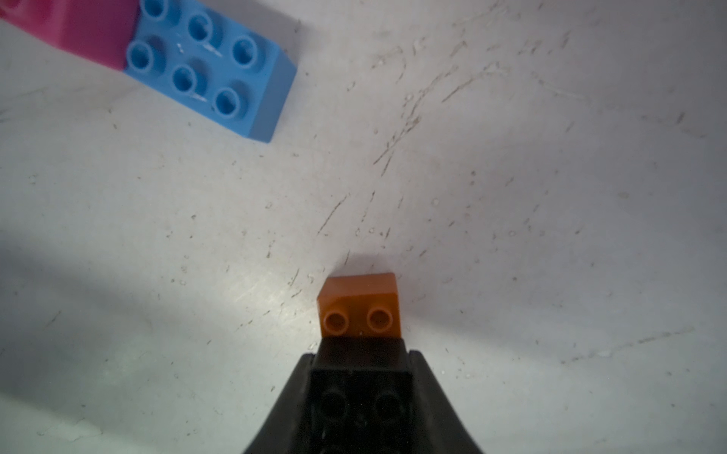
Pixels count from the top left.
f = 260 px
Q1. If someone viewed this photo upside down, would the black brick near x=360, y=393 look higher than the orange brick near x=360, y=304 to them?
A1. yes

Q2. With scissors working down from the picture's top, which of the orange brick near x=360, y=304 or the black brick near x=360, y=393 do they reach first?
A2. the orange brick

